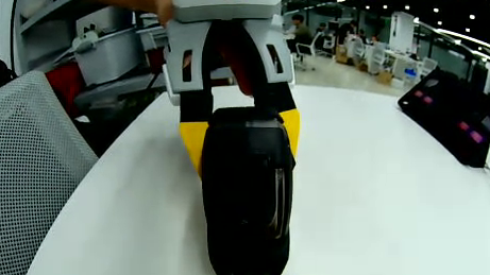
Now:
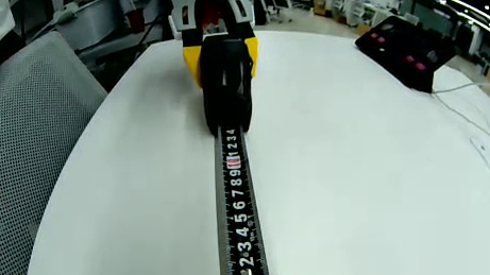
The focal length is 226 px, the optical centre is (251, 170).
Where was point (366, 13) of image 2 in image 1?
[386, 60]
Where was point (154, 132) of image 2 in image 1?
[137, 250]
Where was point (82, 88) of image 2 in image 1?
[66, 148]
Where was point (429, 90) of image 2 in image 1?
[483, 165]
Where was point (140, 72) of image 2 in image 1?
[141, 132]
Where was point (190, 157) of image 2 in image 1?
out of view
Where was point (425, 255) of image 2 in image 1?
out of view
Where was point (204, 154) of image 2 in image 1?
out of view
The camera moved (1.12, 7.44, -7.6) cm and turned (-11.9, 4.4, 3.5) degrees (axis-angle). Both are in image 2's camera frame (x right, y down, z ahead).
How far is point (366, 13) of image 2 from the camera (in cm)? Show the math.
In image 1: (386, 60)
Lens distortion: too large to triangulate
Estimated depth ≈ 287.7 cm
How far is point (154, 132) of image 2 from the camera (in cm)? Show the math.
In image 1: (137, 250)
Lens distortion: too large to triangulate
Estimated depth ≈ 22.1 cm
